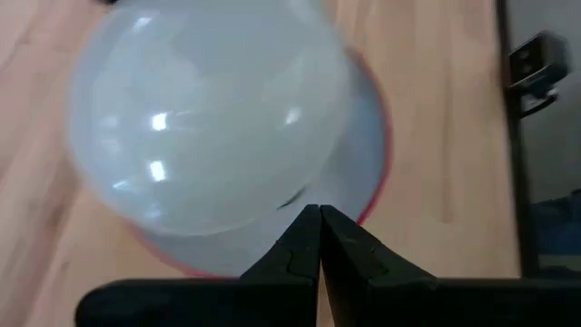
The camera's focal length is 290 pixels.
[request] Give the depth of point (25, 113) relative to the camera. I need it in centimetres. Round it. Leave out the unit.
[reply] 24
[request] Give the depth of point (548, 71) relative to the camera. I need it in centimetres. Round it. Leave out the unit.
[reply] 28
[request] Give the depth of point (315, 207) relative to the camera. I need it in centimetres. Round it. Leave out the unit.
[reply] 10
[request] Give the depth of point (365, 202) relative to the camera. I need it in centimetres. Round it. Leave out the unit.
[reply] 26
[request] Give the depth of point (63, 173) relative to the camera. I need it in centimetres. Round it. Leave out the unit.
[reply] 23
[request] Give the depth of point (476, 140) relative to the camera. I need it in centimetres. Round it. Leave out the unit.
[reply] 31
